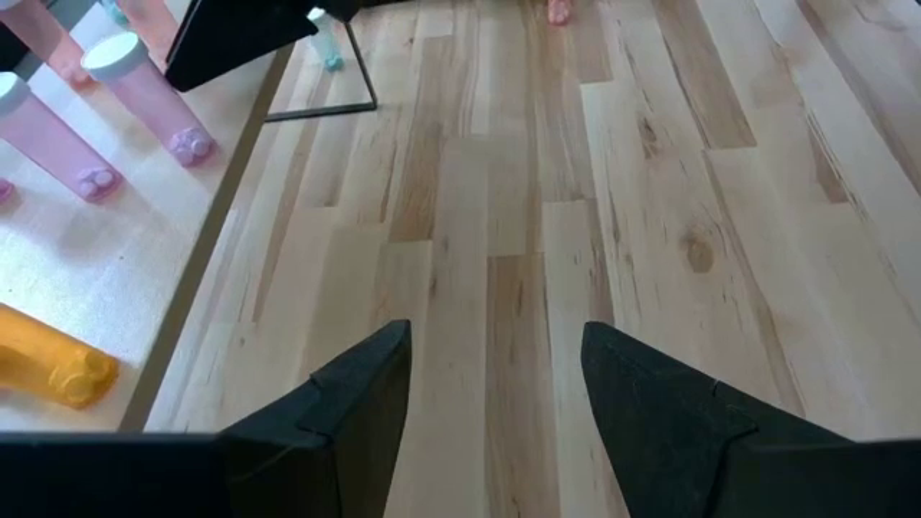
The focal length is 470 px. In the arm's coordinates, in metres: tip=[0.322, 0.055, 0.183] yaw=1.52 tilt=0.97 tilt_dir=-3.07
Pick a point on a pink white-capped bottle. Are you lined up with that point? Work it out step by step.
Pink white-capped bottle: at (55, 55)
Going straight down, the gripper lands at: (544, 488)
Gap right in the image ≈ -0.283 m
Gap up in the image ≈ 0.237 m
Image right, in the arm's axes = (cos(yaw), sin(yaw)) = (cos(1.52), sin(1.52)) = (0.051, 0.999)
Image up, in the arm's axes = (-sin(yaw), cos(yaw)) = (-0.999, 0.051)
Move = gap right · image right + gap up · image up = -0.283 · (0.051, 0.999) + 0.237 · (-0.999, 0.051) = (-0.251, -0.271) m
Target = tip + move = (0.322, 0.055) + (-0.251, -0.271) = (0.071, -0.216) m
Length of the move = √((-0.251)² + (-0.271)²) = 0.369 m
Lined up (within 0.02 m)? 0.369 ≥ 0.02, so no
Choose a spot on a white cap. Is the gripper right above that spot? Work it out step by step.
White cap: at (112, 58)
Going straight down, the gripper lands at: (544, 488)
Gap right in the image ≈ -0.169 m
Gap up in the image ≈ 0.149 m
Image right, in the arm's axes = (cos(yaw), sin(yaw)) = (cos(1.52), sin(1.52)) = (0.051, 0.999)
Image up, in the arm's axes = (-sin(yaw), cos(yaw)) = (-0.999, 0.051)
Move = gap right · image right + gap up · image up = -0.169 · (0.051, 0.999) + 0.149 · (-0.999, 0.051) = (-0.157, -0.161) m
Target = tip + move = (0.322, 0.055) + (-0.157, -0.161) = (0.165, -0.106) m
Length of the move = √((-0.157)² + (-0.161)²) = 0.225 m
Lined up (within 0.02 m)? 0.225 ≥ 0.02, so no
